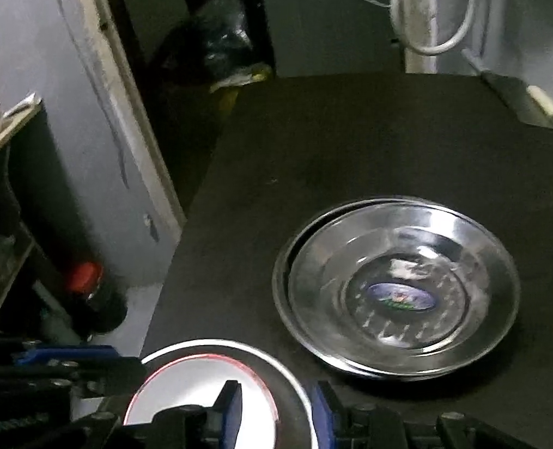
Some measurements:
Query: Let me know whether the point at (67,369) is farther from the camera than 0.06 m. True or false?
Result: True.
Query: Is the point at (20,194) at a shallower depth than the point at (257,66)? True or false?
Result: True.
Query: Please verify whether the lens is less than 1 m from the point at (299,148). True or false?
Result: True.
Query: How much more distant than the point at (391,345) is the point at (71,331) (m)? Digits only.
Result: 0.951
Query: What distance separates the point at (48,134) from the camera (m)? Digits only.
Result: 1.012
